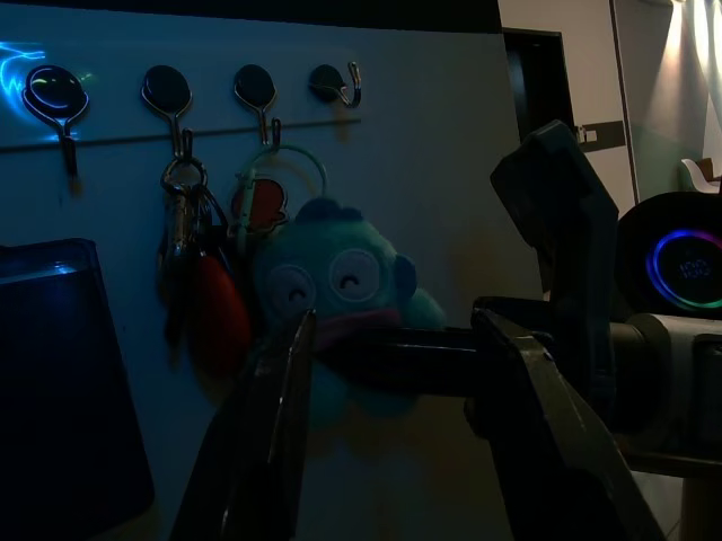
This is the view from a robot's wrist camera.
Please determine whether point (249, 135) is closer to the camera than point (357, 278).
=> No
how much further back is point (263, 251) compared to point (282, 373)
=> 9.0 cm
